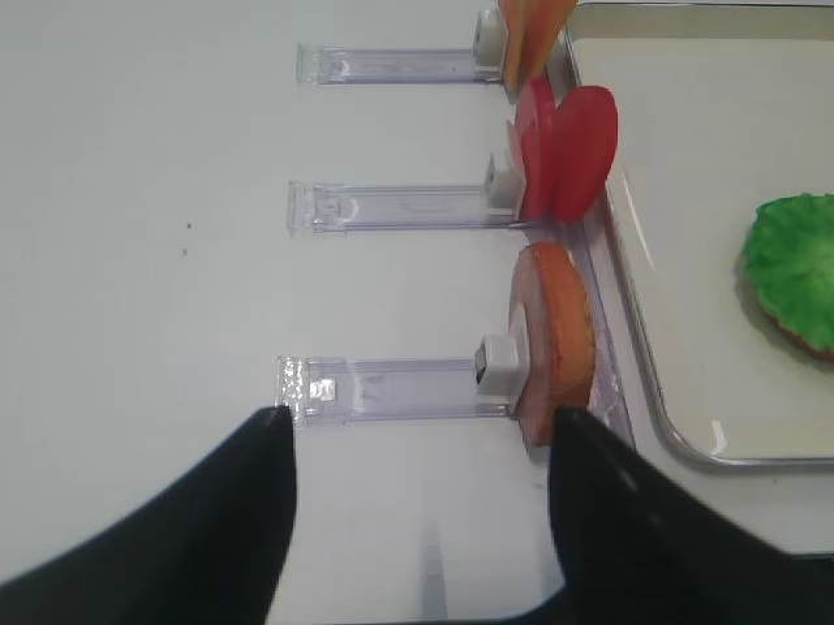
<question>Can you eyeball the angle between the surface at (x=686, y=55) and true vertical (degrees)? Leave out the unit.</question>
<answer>88</answer>
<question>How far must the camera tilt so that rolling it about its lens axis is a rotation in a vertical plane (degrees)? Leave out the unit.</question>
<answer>60</answer>
